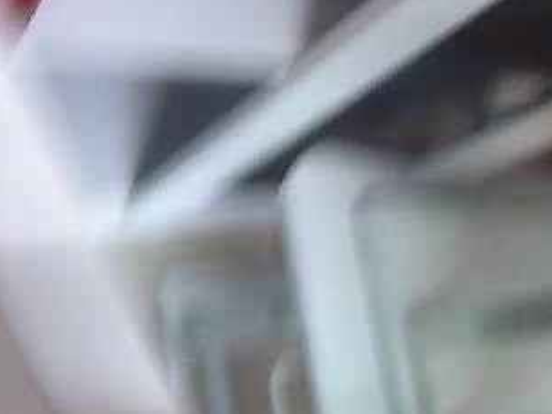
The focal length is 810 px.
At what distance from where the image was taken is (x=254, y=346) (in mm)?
1075

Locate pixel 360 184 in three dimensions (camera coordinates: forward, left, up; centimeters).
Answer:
(78.2, -8.1, 2.2)

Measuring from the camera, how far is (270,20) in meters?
0.65

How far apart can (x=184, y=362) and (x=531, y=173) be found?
485 millimetres

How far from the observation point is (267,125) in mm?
750

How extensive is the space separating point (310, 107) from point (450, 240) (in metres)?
0.21

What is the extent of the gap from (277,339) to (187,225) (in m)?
0.19

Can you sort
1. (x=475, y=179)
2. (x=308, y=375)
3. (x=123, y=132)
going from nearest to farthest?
1. (x=308, y=375)
2. (x=475, y=179)
3. (x=123, y=132)

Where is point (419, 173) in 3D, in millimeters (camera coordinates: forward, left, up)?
(820, -145, 34)

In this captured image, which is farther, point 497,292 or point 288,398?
point 288,398

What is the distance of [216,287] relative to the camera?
3.546 ft

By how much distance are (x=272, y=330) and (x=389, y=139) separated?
0.36 meters

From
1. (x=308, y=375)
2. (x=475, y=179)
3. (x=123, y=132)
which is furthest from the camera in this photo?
(x=123, y=132)

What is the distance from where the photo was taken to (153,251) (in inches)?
42.16

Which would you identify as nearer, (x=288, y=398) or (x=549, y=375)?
(x=549, y=375)

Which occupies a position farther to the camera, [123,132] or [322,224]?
[123,132]

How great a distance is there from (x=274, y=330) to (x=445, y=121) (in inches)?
15.94

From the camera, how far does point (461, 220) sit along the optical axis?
828 millimetres

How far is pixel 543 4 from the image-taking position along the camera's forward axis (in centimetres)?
59.4

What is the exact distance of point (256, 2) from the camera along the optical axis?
0.65 meters

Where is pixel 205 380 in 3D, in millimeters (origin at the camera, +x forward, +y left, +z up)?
(1035, 90, -222)

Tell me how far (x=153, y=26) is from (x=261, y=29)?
8.7 centimetres

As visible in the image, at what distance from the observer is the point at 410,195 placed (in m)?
0.81
